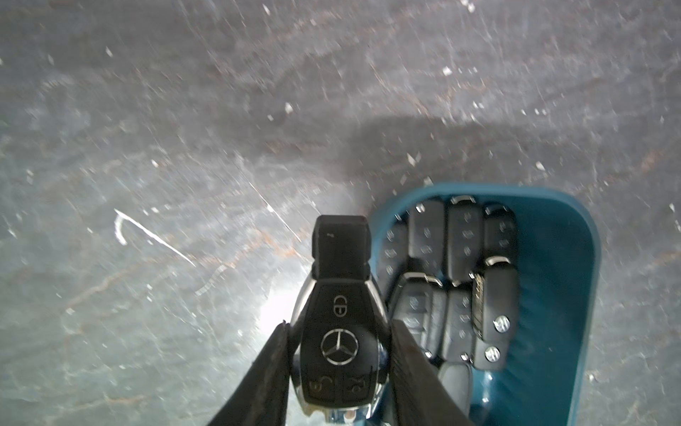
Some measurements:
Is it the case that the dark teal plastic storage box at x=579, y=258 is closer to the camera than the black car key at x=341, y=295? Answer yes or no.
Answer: No.
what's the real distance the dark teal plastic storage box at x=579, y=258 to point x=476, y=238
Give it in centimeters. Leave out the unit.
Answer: 6.5
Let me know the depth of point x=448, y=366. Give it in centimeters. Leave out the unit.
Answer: 21.8
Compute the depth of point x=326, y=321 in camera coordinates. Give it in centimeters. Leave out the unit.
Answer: 7.9
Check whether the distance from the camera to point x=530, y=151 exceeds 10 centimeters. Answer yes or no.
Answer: Yes.
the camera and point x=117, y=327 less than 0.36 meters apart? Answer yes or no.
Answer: Yes.
